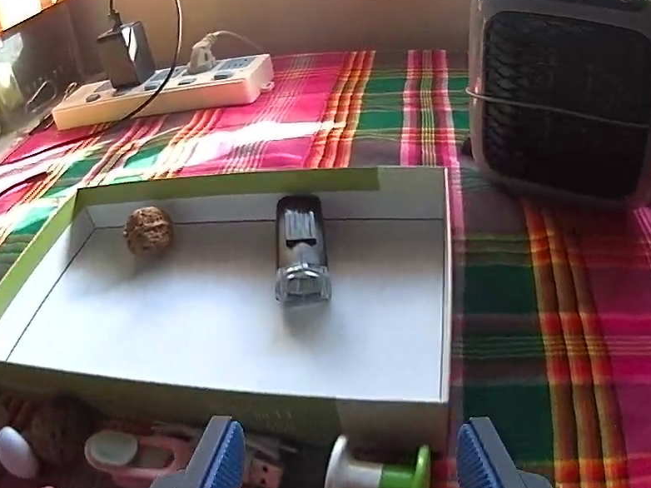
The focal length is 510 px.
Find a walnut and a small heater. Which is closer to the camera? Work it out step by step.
Walnut: pixel (149, 229), depth ≈ 27.6 cm
Small heater: pixel (574, 87), depth ≈ 22.8 cm
Compare the depths: 22.8 < 27.6
Closer to the camera: small heater
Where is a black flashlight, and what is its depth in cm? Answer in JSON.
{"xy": [302, 258], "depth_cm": 24.4}
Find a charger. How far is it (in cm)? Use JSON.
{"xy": [126, 55], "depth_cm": 45.3}
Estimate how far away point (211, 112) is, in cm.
44.5
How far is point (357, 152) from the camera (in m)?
0.352
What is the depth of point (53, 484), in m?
0.193
